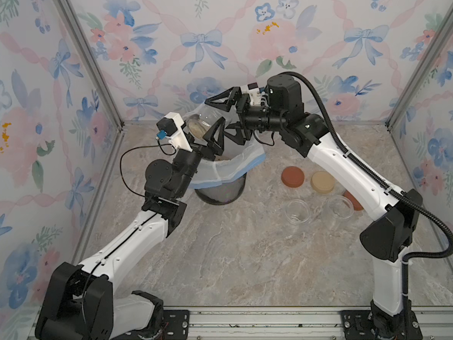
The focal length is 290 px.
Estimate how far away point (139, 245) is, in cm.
51.4
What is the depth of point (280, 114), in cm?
59.5
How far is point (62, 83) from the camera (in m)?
0.895
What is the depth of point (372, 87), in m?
1.131
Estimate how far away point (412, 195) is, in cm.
50.9
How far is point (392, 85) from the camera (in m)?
1.123
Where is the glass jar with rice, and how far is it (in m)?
(295, 211), 0.959 m
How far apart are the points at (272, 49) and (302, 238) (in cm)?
65.5
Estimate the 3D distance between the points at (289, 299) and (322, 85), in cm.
77.8
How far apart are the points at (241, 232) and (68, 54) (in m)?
0.802
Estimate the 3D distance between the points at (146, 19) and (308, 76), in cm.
60.6
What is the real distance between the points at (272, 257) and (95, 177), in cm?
72.9
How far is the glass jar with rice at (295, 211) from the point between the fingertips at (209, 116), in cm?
46.6
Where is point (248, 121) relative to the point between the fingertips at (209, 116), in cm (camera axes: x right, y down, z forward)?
9.2, 1.6, -4.0
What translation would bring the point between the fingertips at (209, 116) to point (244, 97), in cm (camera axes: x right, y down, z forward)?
8.4, -3.7, -4.4
